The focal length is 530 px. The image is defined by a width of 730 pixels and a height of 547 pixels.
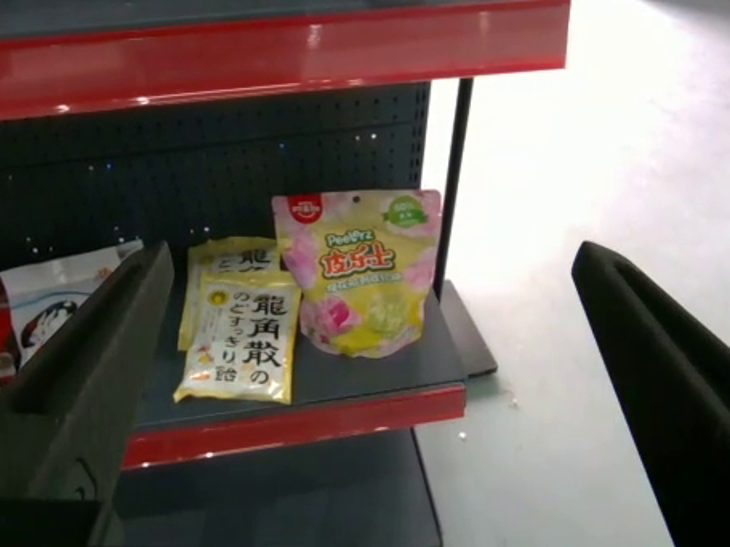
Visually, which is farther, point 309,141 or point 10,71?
point 309,141

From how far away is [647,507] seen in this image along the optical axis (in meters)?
1.02

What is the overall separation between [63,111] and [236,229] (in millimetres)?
494

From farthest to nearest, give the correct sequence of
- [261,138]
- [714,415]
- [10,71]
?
[261,138], [10,71], [714,415]

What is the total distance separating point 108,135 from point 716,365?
70.6 cm

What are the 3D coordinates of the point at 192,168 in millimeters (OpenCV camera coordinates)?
(-232, -141, 705)

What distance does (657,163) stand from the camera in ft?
5.56

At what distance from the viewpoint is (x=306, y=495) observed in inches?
36.30

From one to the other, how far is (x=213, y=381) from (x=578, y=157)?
146.9 cm

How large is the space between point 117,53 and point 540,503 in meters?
1.02

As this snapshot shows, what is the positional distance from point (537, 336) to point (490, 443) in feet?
1.02

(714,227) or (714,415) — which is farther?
(714,227)

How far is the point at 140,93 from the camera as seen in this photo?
0.29 m

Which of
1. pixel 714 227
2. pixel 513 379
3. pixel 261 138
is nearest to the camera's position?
pixel 261 138

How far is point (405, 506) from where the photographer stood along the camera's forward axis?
921mm

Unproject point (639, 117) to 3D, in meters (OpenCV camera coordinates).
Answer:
(0.918, -0.522, 1.838)

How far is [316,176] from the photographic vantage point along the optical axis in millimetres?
753

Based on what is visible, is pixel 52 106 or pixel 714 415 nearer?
pixel 714 415

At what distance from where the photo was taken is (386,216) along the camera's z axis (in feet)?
1.80

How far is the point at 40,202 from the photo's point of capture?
0.69 metres

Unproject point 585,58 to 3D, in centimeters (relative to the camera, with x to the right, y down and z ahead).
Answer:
(83.3, -81.5, 207.0)

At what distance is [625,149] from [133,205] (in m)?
1.55

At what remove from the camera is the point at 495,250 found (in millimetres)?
1446
